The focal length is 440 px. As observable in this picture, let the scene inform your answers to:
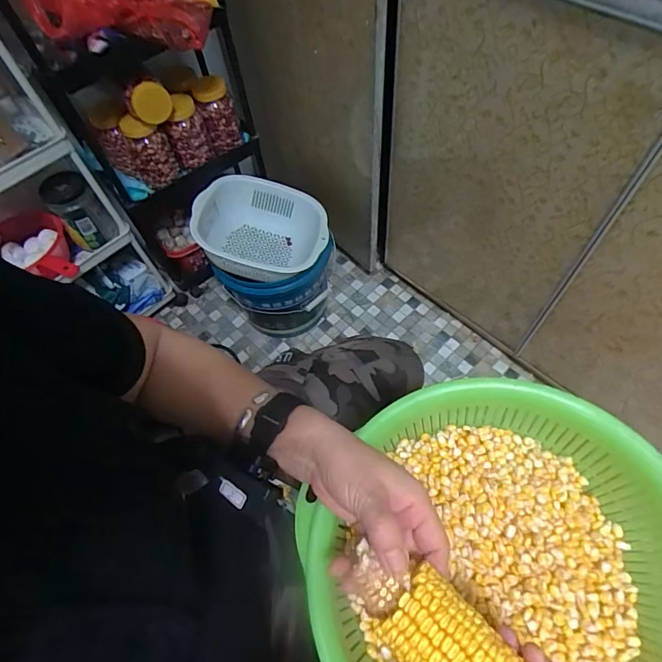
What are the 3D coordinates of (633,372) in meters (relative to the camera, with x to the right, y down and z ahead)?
(0.545, 0.075, 0.785)

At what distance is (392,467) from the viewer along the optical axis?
33.3cm

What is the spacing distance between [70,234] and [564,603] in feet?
3.380

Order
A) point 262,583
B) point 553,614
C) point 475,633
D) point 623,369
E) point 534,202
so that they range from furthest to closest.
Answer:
point 623,369
point 534,202
point 262,583
point 553,614
point 475,633

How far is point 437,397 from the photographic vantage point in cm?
41.6

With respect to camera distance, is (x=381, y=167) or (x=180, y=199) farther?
(x=180, y=199)

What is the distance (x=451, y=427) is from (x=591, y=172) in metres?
0.414

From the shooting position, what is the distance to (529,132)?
62.5 cm

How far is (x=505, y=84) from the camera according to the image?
0.608 metres

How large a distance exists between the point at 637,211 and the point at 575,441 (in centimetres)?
36.3

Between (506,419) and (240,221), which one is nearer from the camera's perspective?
(506,419)

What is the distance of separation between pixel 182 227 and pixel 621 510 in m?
1.128

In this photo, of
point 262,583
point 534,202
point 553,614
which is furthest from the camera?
point 534,202

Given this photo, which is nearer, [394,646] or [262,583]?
[394,646]

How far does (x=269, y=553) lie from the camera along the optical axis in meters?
0.462

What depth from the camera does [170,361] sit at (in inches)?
15.42

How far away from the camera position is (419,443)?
0.434 metres

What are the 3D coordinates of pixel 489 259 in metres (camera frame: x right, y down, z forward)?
(0.320, -0.145, 0.879)

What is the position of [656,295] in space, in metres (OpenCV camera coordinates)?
(0.478, -0.052, 0.640)

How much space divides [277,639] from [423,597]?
0.239 meters

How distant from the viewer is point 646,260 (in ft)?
2.021

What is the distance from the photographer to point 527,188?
683 millimetres

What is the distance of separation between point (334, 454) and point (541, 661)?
176 mm
